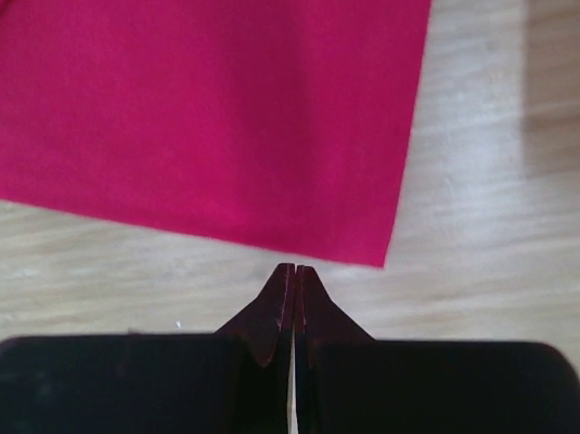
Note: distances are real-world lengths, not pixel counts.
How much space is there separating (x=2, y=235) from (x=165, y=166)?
0.294ft

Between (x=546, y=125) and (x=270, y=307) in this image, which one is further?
(x=546, y=125)

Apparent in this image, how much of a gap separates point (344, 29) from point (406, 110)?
0.116 ft

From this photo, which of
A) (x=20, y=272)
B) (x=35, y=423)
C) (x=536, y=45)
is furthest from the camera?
(x=20, y=272)

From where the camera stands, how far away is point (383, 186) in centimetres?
16.4

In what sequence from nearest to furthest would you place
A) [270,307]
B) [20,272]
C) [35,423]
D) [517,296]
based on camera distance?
[35,423], [270,307], [517,296], [20,272]

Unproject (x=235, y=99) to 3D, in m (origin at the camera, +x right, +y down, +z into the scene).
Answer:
(-0.020, -0.044, 0.159)

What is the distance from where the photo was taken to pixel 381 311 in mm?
189

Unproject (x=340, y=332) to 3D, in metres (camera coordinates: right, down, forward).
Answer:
(0.010, 0.023, 0.085)

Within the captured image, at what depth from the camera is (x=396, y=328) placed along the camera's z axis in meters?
0.19

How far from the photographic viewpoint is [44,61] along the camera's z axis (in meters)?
0.16

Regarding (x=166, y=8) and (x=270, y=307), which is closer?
(x=270, y=307)

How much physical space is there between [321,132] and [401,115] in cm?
3.0

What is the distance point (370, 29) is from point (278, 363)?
12.0 cm

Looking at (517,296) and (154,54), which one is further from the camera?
(517,296)

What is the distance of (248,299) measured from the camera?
19.5 cm

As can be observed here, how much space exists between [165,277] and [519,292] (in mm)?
157

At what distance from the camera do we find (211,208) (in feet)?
0.58

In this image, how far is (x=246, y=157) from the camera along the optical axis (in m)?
0.17

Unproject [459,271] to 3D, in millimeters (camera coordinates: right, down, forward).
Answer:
(72, 23, 177)

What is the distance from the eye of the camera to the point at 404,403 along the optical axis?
0.03 meters

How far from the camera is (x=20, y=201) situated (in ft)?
0.61

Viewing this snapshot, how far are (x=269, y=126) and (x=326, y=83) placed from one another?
26 millimetres
